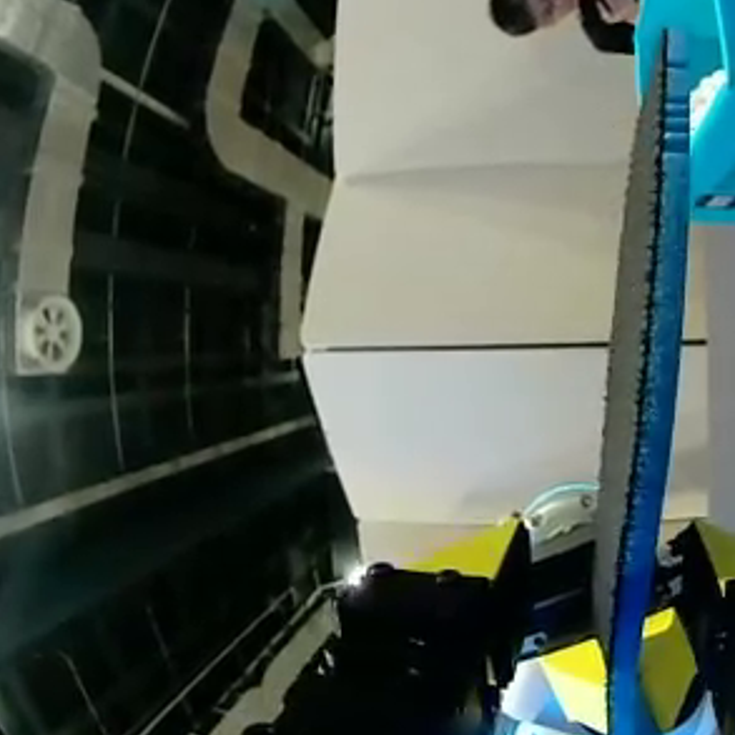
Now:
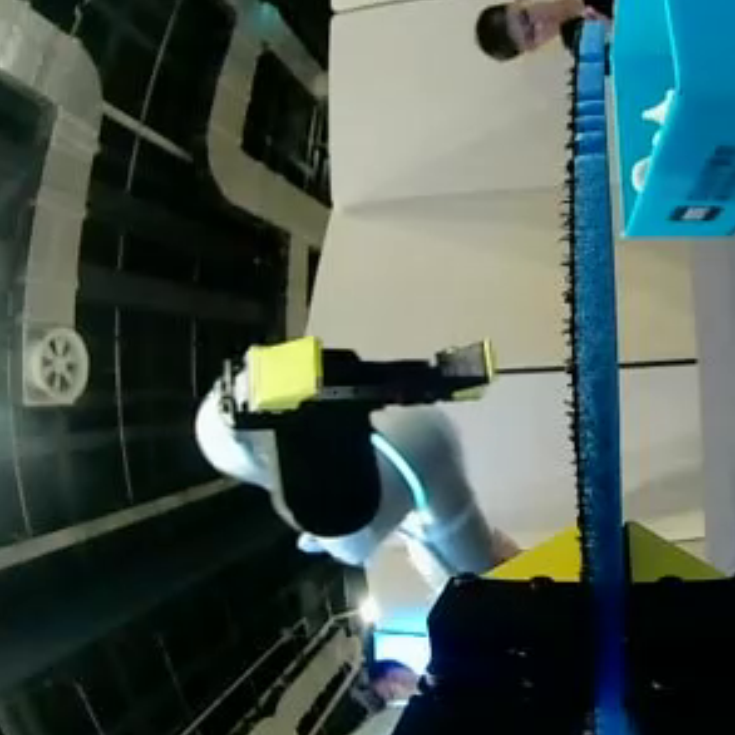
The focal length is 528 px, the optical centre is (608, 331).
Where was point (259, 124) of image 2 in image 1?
[258, 91]
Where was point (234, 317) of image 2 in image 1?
[228, 284]
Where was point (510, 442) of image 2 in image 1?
[510, 418]
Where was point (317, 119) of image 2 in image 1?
[317, 87]
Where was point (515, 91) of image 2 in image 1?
[528, 66]
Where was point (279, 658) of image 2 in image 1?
[266, 628]
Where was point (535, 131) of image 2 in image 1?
[547, 108]
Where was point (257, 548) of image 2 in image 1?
[246, 517]
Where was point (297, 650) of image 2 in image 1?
[284, 620]
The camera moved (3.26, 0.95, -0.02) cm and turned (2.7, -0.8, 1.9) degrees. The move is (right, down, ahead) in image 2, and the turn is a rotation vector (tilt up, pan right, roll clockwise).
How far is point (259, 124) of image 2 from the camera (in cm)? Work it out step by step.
Same point in image 1: (258, 91)
Lens distortion: too large to triangulate
Estimated depth: about 449.0 cm
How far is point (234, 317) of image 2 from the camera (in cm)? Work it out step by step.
Same point in image 1: (228, 284)
Lens distortion: too large to triangulate
Estimated depth: about 455.7 cm
